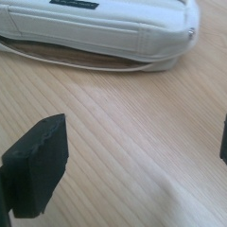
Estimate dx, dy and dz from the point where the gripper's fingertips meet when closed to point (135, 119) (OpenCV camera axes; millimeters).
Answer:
(4, -1, 70)

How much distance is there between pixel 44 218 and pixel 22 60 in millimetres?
156

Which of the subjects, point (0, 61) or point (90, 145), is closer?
point (90, 145)

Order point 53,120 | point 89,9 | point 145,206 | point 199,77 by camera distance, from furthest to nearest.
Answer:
point 199,77 → point 89,9 → point 145,206 → point 53,120

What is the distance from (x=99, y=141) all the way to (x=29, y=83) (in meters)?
0.09

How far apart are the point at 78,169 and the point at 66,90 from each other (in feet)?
0.26

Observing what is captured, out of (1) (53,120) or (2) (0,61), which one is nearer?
(1) (53,120)

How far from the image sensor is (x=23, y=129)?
0.18 meters

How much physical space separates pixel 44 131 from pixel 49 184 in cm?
2.1

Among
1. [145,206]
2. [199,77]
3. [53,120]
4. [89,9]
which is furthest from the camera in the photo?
[199,77]

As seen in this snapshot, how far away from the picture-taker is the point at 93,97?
0.20m

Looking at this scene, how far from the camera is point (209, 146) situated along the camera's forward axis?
0.17 metres

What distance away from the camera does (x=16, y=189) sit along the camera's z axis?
6.8cm

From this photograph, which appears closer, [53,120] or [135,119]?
[53,120]

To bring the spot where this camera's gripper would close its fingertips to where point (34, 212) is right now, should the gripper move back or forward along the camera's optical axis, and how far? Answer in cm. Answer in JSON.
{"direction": "back", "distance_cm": 4.2}

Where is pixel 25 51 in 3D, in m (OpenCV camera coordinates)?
(-0.093, -0.066, 0.224)

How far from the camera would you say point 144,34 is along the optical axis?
6.69 inches

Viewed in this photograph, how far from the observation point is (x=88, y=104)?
0.19 metres

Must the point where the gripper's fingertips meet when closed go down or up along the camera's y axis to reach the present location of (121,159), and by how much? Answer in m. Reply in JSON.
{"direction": "down", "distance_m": 0.030}

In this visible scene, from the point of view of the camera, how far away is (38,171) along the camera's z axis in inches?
2.79

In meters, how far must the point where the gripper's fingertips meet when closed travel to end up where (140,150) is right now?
0.06

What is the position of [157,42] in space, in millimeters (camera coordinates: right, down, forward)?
(38, -60, 173)

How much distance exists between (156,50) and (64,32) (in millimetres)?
83

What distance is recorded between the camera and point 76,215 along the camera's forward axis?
148 mm

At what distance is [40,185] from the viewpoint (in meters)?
0.07

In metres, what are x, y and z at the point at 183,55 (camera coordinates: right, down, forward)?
(0.075, -0.063, 0.216)

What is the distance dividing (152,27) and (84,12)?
0.06 m
